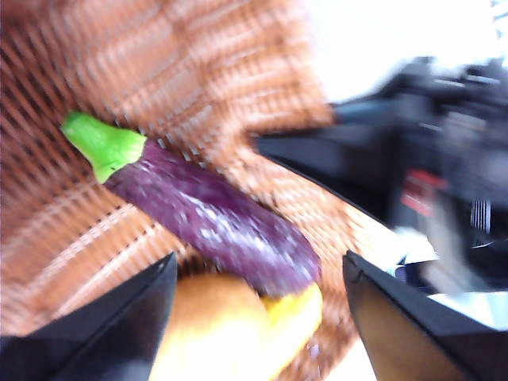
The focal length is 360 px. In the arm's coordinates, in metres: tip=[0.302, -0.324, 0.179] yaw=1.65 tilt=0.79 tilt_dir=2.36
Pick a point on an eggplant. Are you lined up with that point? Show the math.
Eggplant: pixel (249, 241)
Spot straight below the gripper: (259, 264)
Offset right in the picture: about 0.035 m (measured parallel to the ground, though from here the point appears left of the landing spot)
Offset up in the picture: about 0.007 m
Picture right, in the arm's axes = (cos(yaw), sin(yaw)) = (cos(1.65), sin(1.65)) = (-0.079, 0.997)
Picture up, in the arm's axes = (-sin(yaw), cos(yaw)) = (-0.997, -0.079)
Move = offset right * picture right + offset up * picture up = 0.035 * (-0.079, 0.997) + 0.007 * (-0.997, -0.079) = (-0.010, 0.034) m
Target = tip + move = (0.302, -0.324) + (-0.010, 0.034) = (0.292, -0.290) m
Distance to move = sqrt((-0.010)^2 + 0.034^2) = 0.035 m
Lined up (within 0.02 m)? 0.035 >= 0.02, so no
